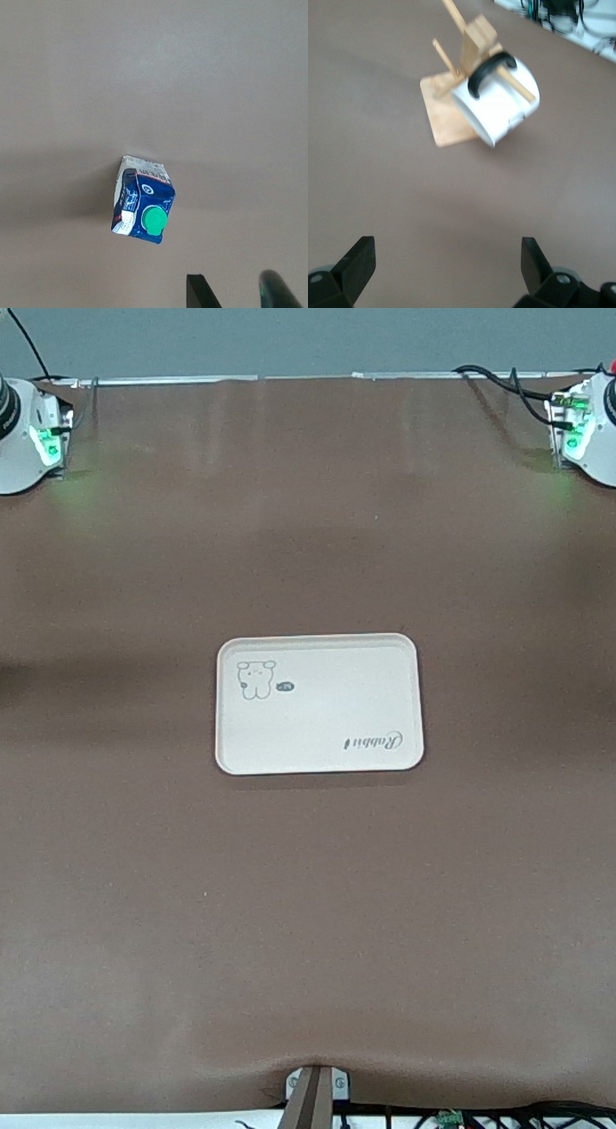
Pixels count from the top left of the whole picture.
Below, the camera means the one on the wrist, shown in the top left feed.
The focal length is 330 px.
| left/right shift for the milk near (143, 202) | right: 0.054 m |
| remaining stroke from fingertips to the milk near (143, 202) | 0.253 m |
